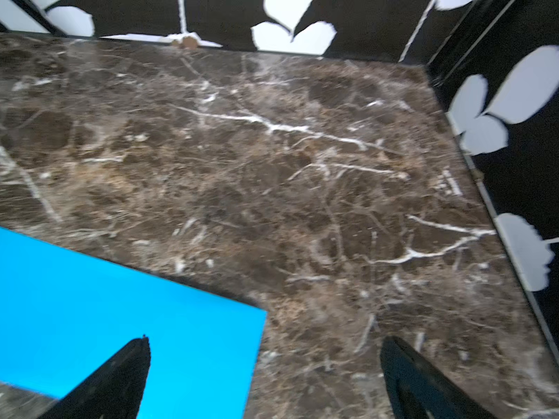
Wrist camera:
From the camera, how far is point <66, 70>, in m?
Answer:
0.299 m
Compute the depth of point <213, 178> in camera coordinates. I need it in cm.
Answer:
28.0 cm
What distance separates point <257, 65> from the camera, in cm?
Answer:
37.8 cm
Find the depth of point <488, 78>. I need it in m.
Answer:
0.383 m
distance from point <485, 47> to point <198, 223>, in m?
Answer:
0.487 m
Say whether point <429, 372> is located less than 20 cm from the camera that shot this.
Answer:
yes
